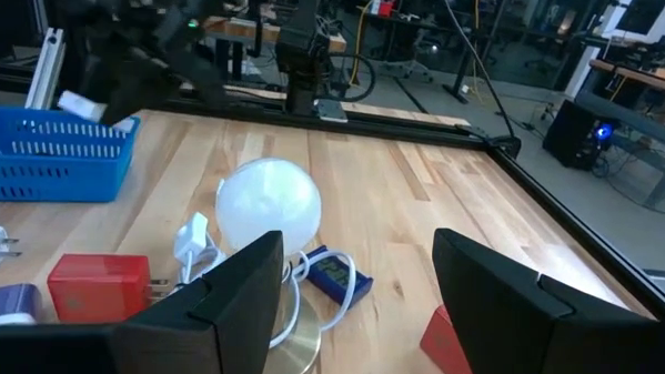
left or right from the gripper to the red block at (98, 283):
left
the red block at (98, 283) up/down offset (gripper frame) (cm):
8.9 down
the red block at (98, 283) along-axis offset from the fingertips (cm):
10.8
